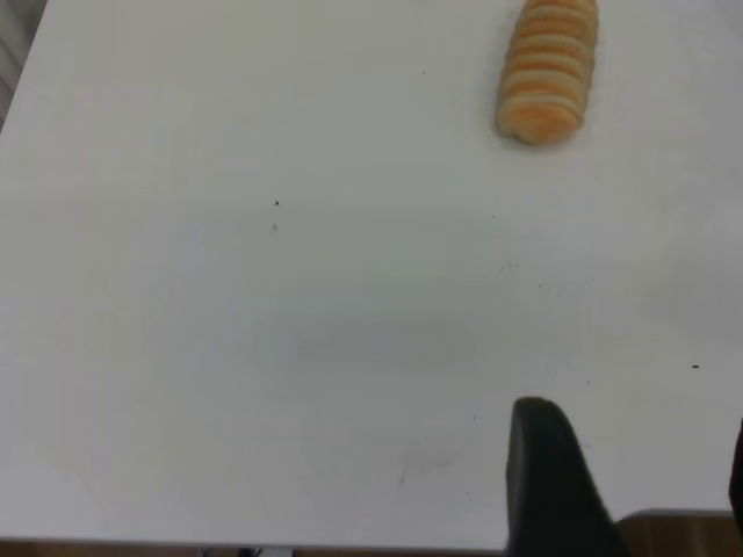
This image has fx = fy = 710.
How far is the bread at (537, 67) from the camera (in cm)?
51.9
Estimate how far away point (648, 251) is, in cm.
48.8
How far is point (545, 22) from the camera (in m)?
0.534
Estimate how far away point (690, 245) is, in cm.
48.9
